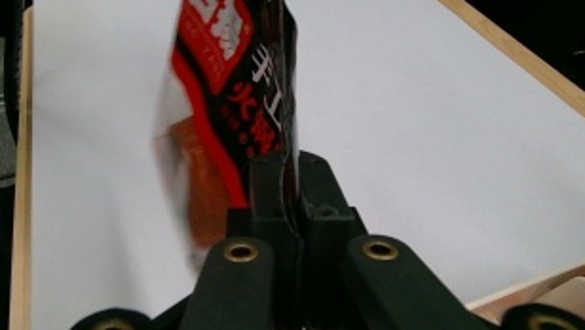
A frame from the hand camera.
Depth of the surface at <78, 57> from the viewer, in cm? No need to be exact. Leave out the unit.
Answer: 38
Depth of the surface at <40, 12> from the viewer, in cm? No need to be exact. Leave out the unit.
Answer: 42
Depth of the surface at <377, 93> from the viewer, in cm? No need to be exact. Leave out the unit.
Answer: 41
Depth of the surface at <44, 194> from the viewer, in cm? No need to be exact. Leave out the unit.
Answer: 28
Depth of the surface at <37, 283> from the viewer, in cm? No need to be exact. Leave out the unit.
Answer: 24
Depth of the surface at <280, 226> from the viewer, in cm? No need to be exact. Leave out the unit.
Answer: 8
